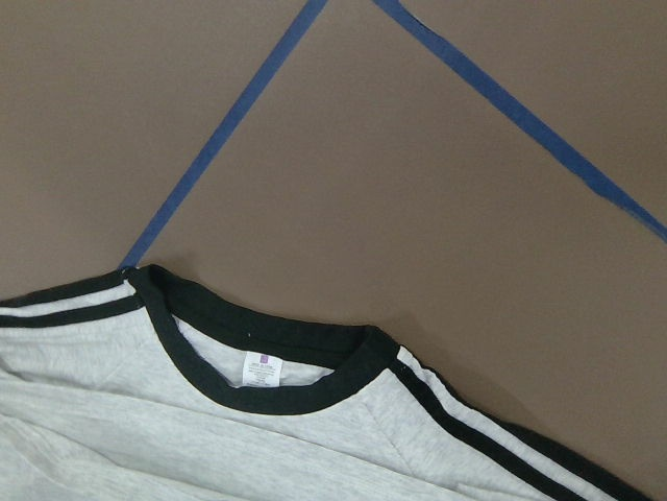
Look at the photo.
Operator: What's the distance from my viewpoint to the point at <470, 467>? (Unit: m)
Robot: 0.299 meters
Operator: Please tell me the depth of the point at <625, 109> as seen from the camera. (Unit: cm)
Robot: 25.3 centimeters
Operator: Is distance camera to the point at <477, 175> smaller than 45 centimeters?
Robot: Yes
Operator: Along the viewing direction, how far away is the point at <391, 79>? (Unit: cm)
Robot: 28.0 centimeters
